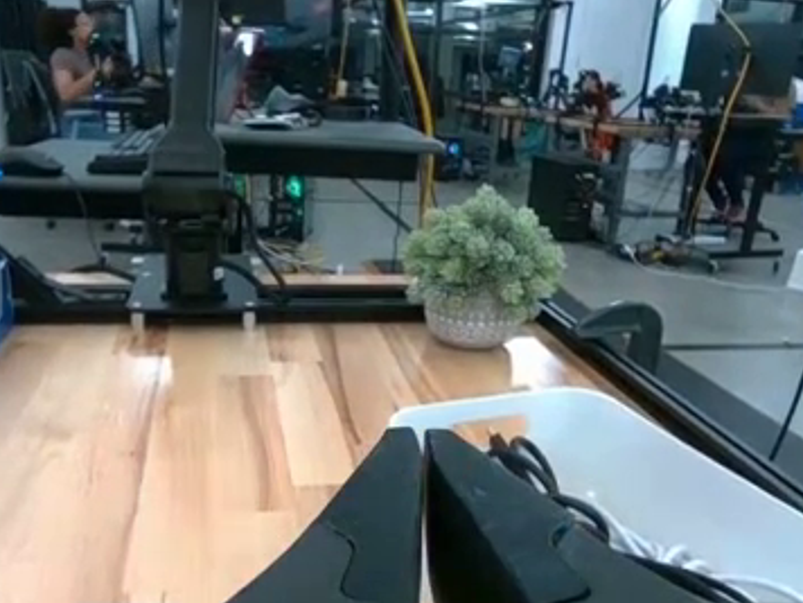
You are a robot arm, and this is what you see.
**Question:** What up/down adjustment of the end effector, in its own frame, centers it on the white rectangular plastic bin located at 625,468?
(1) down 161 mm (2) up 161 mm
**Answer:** (1) down 161 mm

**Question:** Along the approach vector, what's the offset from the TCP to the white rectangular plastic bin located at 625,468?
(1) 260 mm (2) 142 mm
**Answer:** (1) 260 mm

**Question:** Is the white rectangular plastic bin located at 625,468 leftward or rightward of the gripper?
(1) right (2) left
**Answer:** (1) right

